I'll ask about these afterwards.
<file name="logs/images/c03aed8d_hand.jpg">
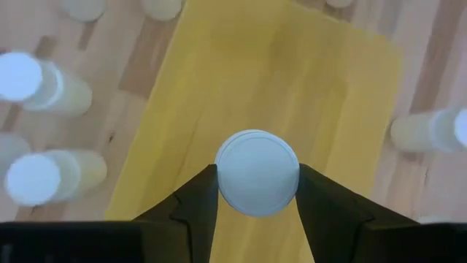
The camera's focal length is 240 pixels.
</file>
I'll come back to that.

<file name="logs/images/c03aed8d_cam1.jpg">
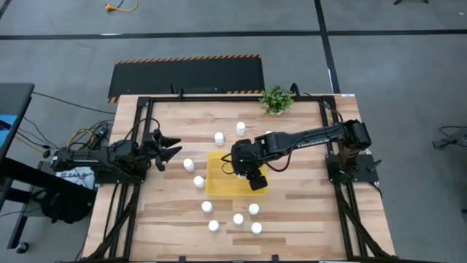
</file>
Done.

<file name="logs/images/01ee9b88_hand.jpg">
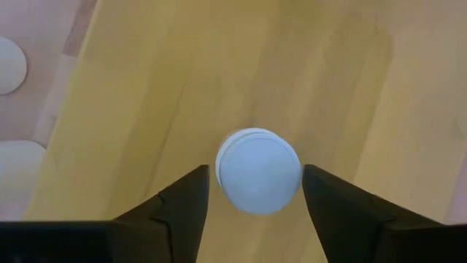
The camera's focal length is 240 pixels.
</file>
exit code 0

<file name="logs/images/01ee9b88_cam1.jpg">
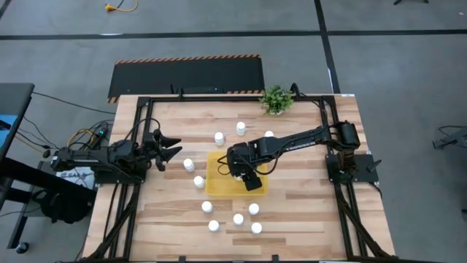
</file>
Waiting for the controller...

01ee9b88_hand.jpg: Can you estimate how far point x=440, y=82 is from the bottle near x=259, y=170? 178 mm
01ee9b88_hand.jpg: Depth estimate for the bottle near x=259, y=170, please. 101 mm
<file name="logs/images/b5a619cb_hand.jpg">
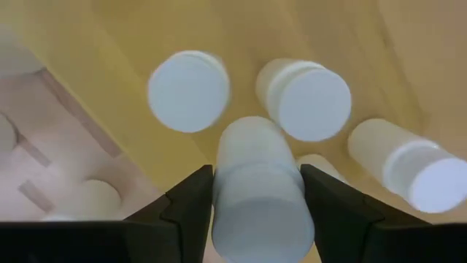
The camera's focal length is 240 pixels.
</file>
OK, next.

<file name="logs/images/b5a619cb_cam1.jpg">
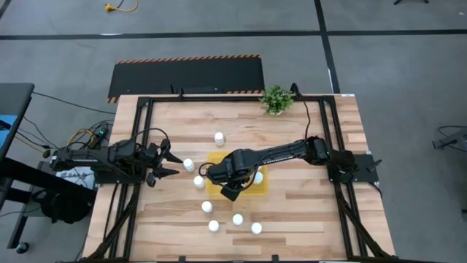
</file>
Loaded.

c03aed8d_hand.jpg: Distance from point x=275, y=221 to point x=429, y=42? 270 mm
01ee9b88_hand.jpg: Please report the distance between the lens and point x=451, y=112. 183 mm
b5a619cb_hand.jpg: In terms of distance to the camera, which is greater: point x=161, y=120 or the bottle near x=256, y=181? Point x=161, y=120
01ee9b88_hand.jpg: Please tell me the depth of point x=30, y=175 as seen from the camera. 166 mm
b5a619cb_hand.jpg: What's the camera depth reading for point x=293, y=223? 80 mm
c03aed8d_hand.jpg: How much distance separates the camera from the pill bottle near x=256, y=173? 101 mm
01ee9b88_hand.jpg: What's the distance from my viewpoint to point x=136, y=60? 169 mm
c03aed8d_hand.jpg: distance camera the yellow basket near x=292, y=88 254 mm
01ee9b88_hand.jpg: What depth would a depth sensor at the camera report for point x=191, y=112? 172 mm
